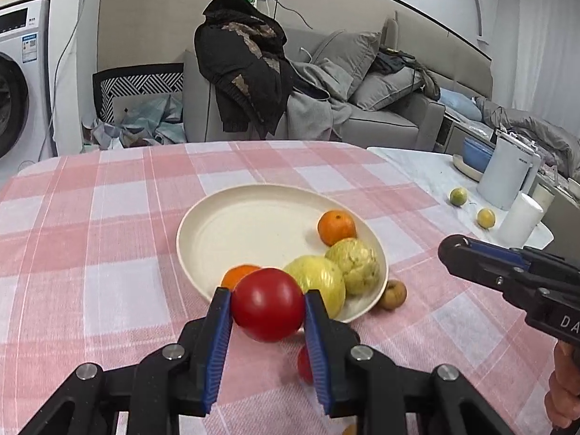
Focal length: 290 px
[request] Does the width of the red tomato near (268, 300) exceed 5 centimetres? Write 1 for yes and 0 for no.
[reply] 0
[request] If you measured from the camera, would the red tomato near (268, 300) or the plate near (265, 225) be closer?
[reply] the red tomato
